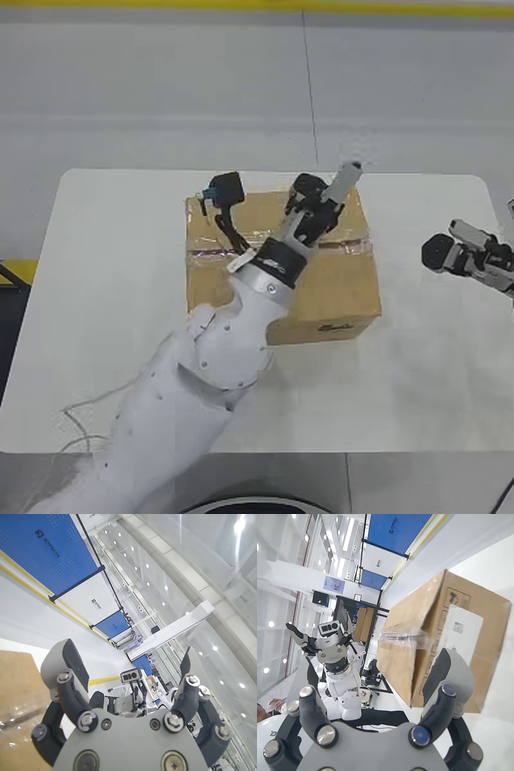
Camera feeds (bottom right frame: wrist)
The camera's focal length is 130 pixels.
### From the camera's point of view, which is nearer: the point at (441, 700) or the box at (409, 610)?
I'd say the point at (441, 700).

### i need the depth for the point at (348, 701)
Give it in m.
The point at (348, 701) sits about 0.40 meters away.

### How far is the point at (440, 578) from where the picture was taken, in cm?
Looks like 21 centimeters.

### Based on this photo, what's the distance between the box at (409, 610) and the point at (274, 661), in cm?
562 centimeters

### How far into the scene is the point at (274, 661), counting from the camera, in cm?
About 423 centimeters from the camera.

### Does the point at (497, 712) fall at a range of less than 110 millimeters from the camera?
no

